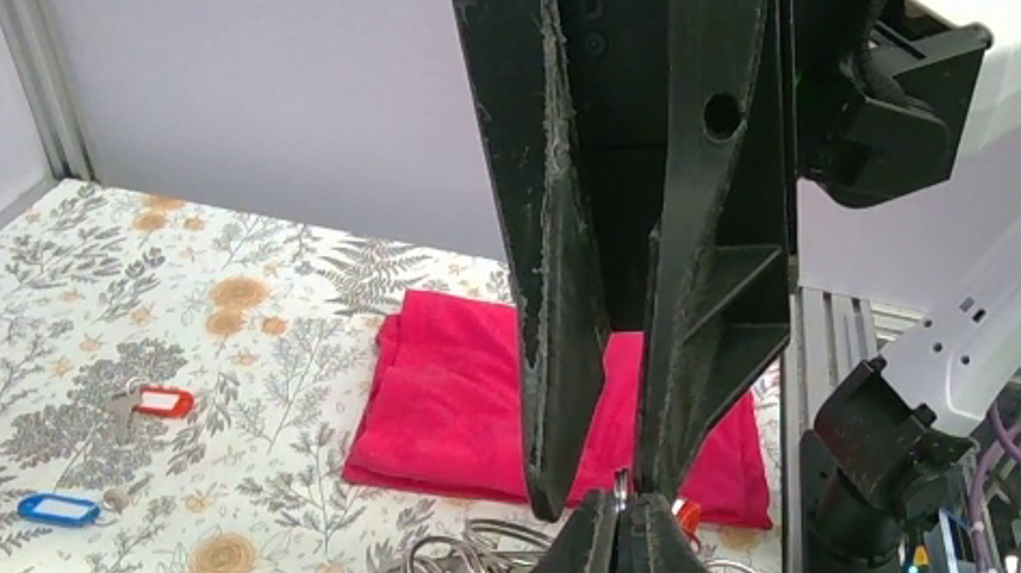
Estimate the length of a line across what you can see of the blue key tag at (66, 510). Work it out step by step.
Actual size: about 4.9 cm
Opposite edges: (20, 503), (97, 516)
Apparent size = sqrt((97 - 20)^2 + (516 - 503)^2) = 78 px
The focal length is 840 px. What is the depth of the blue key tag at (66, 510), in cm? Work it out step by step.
Distance = focal length * actual size / apparent size = 840 * 4.9 / 78 = 52.8 cm
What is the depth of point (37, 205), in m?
0.766
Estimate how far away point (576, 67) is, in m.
0.183
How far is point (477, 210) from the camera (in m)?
0.833
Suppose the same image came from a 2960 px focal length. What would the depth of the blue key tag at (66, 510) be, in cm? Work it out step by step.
Distance = focal length * actual size / apparent size = 2960 * 4.9 / 78 = 185.9 cm
